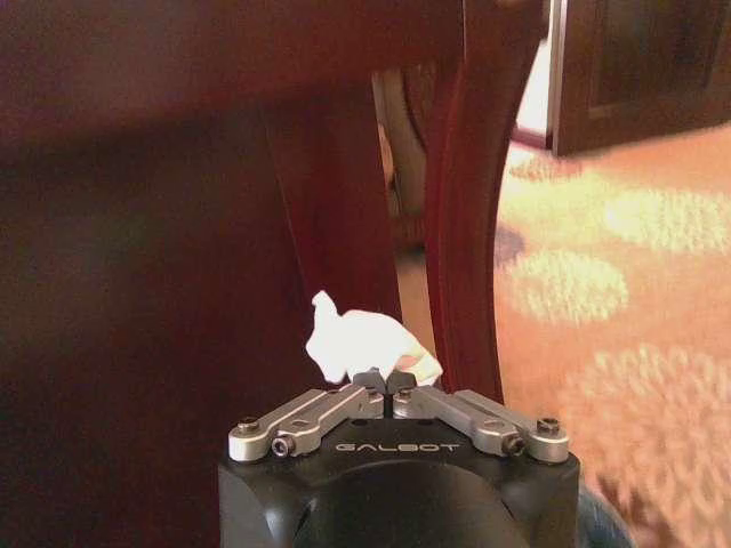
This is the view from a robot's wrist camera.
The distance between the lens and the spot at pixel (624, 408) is 0.816m.
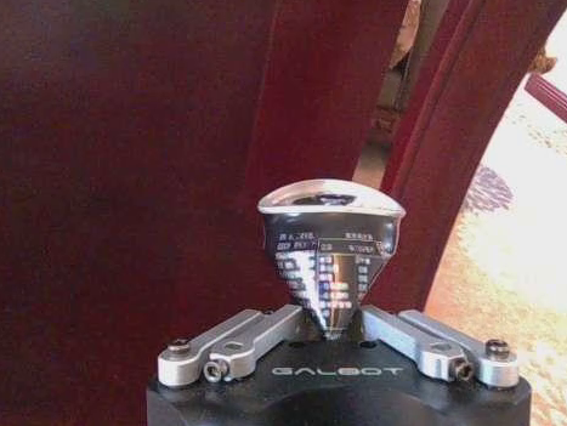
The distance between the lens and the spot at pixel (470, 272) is 0.950m.
